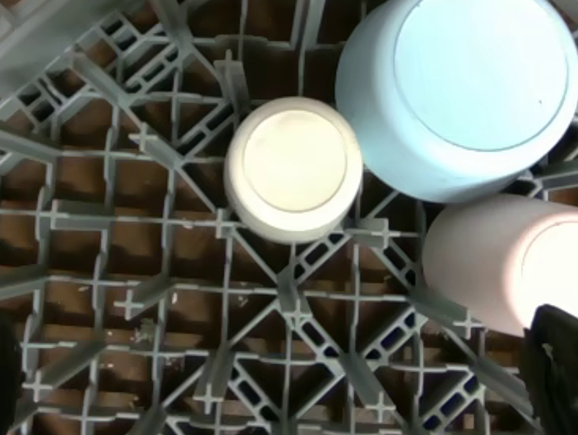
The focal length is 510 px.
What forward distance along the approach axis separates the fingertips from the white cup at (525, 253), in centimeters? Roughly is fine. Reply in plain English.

The fingertips would draw level with the white cup at (525, 253) after a forward move of 11 centimeters.

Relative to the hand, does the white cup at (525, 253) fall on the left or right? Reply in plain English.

Measured against the claw, the white cup at (525, 253) lies right.

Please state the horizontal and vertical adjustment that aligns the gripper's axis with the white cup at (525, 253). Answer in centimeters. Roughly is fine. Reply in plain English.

To line the gripper up with the white cup at (525, 253) in its own frame, it should move 11 centimeters to the right and 5 centimeters down.

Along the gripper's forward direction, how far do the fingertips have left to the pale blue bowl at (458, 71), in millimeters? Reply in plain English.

Depth-wise, along the approach, the pale blue bowl at (458, 71) lies in front of the fingers by 158 millimeters.

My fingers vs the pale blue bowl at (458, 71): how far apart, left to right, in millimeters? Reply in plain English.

Laterally, the pale blue bowl at (458, 71) lies away from the gripper tips by 88 millimeters to the right.

